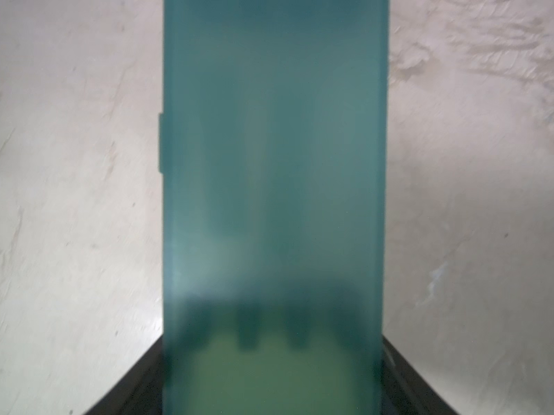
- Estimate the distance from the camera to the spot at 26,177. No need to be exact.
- 169 mm
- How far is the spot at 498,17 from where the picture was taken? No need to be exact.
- 152 mm
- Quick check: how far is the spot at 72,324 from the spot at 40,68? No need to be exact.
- 182 mm
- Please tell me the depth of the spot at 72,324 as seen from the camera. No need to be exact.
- 156 mm
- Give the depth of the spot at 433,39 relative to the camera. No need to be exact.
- 154 mm
